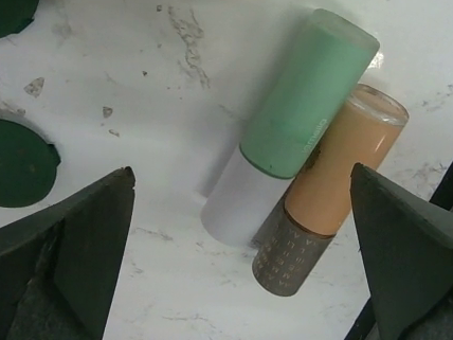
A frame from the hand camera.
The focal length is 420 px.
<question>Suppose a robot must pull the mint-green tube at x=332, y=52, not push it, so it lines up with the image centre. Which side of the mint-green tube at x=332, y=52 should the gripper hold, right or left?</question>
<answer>Left.</answer>
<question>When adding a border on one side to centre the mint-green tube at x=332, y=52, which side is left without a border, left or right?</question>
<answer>Left.</answer>
